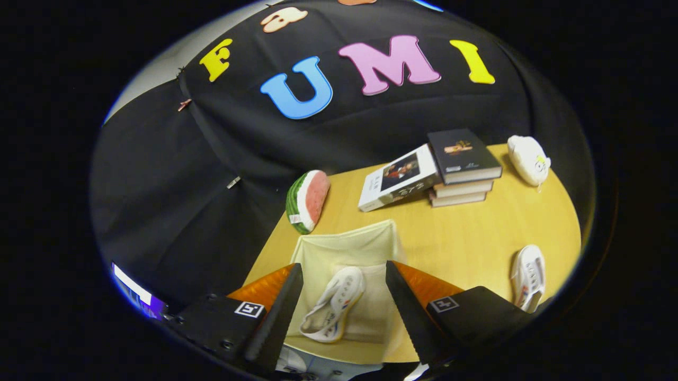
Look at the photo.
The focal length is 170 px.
Width of the watermelon-slice plush at column 307, row 193 please. Answer in cm. Just the number. Answer: 13.4
Which is the closer of the two, the box at column 361, row 247 or the watermelon-slice plush at column 307, row 193? Answer: box
